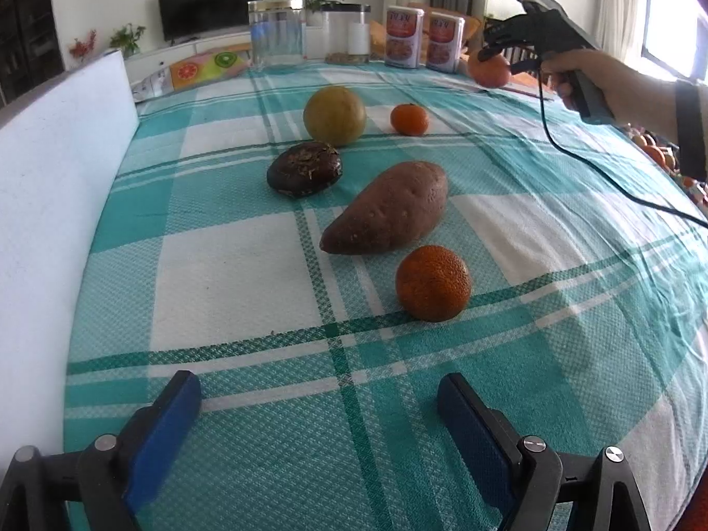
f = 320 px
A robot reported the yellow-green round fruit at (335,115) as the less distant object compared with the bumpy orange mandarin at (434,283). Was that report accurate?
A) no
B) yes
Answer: A
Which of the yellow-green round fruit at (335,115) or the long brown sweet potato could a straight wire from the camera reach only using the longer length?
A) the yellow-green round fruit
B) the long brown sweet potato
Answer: A
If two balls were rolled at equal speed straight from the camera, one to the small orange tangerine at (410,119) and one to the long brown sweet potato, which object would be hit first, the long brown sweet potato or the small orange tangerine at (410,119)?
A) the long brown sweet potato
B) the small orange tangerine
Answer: A
